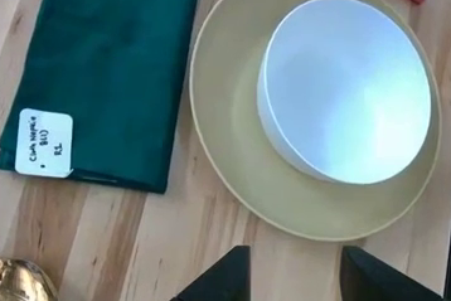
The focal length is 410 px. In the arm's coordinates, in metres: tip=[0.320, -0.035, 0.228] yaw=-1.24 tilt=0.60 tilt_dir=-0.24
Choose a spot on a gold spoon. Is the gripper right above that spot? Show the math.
Gold spoon: pixel (19, 300)
Going straight down, the gripper lands at: (178, 261)
Gap right in the image ~ -0.110 m
Gap up in the image ~ -0.026 m
Image right, in the arm's axes = (cos(yaw), sin(yaw)) = (cos(-1.24), sin(-1.24)) = (0.325, -0.946)
Image up, in the arm's axes = (-sin(yaw), cos(yaw)) = (0.946, 0.325)
Move = gap right * image right + gap up * image up = -0.110 * (0.325, -0.946) + (-0.026) * (0.946, 0.325) = (-0.060, 0.096) m
Goal = tip + move = (0.320, -0.035) + (-0.060, 0.096) = (0.260, 0.061) m
Length of the move = sqrt((-0.060)**2 + 0.096**2) = 0.113 m
Lined up (within 0.02 m)? 0.113 >= 0.02, so no
